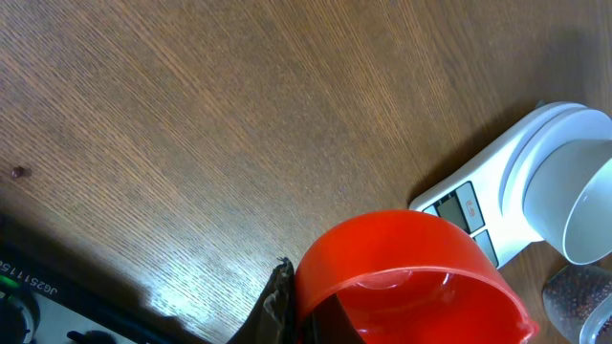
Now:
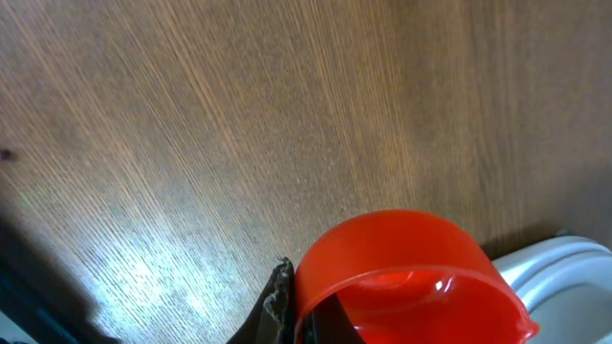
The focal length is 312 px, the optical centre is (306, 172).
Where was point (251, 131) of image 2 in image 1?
[227, 87]
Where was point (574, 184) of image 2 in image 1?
[537, 56]
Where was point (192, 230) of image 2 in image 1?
[205, 196]
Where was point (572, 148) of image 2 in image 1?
[524, 21]
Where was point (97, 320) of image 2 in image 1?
[150, 304]
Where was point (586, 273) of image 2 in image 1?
[569, 131]
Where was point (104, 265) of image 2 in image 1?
[139, 250]
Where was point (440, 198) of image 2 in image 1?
[417, 103]
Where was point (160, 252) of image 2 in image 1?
[184, 225]
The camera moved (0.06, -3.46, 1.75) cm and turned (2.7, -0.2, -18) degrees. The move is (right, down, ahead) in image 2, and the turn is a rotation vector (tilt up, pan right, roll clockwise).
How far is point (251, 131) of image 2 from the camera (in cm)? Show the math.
Same point in image 1: (227, 87)
Lens distortion: small
Corrected for the turn = (227, 87) rotated by (-2.7, 0.2, 18) degrees = (257, 83)
Disparity in y = 83 - 131 = -48 px
Pixels from centre = 83 - 172 = -89 px
Depth = (focal length * move down - pixels from centre * move ahead) / disparity = (312 * (-3.46) - (-89) * 1.75) / (-48) = (-1079.52 - (-155.75)) / (-48) = -923.77 / (-48) = 19.2 cm
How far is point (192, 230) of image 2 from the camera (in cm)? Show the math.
Same point in image 1: (205, 196)
Lens distortion: small
Corrected for the turn = (205, 196) rotated by (-2.7, 0.2, 18) degrees = (201, 178)
Disparity in y = 178 - 230 = -52 px
Pixels from centre = 178 - 172 = 6 px
Depth = (focal length * move down - pixels from centre * move ahead) / disparity = (312 * (-3.46) - 6 * 1.75) / (-52) = (-1079.52 - 10.5) / (-52) = -1090.02 / (-52) = 21.0 cm
